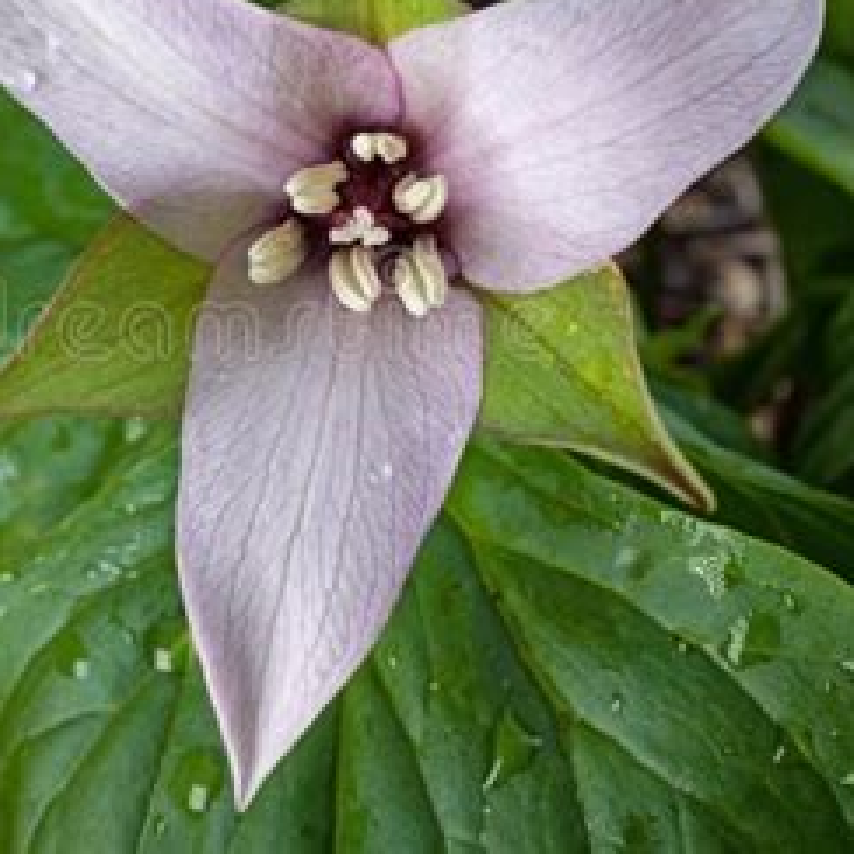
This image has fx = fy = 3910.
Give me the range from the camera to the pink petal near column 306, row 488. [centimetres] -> 34.2
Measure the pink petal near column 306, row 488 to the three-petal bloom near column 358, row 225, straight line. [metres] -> 0.025
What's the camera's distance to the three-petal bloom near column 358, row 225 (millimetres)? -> 351
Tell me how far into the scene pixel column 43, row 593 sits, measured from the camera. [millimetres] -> 374
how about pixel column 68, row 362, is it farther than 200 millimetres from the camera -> yes
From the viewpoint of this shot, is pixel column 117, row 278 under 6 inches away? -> no
